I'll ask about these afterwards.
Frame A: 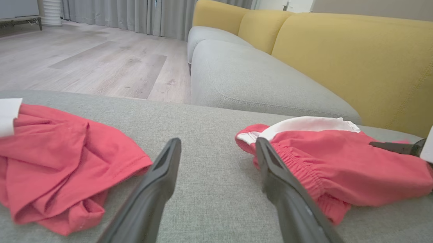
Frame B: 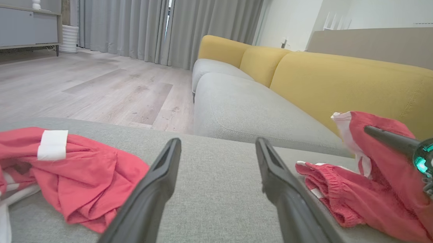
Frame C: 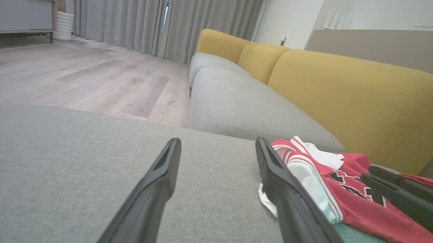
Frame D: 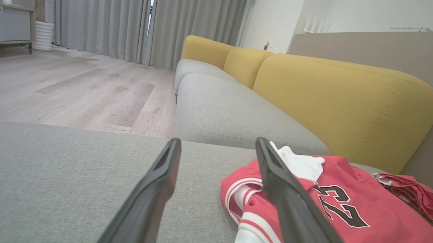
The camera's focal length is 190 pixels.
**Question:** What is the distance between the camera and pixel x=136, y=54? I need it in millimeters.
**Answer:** 3229 mm, roughly.

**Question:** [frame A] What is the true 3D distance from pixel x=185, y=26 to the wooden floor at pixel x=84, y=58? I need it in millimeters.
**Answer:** Just about 2043 mm.

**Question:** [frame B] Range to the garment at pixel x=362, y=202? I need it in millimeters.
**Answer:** 241 mm, roughly.

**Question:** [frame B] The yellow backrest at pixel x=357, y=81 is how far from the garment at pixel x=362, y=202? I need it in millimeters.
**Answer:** My estimate is 755 mm.

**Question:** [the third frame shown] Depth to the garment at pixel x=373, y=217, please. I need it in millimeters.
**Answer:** Somewhere near 248 mm.

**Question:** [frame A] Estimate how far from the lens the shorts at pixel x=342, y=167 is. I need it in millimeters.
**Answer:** Around 155 mm.

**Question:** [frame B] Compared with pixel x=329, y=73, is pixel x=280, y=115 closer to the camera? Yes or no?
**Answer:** yes

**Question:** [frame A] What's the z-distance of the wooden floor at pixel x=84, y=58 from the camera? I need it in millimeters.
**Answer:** Close to 1547 mm.

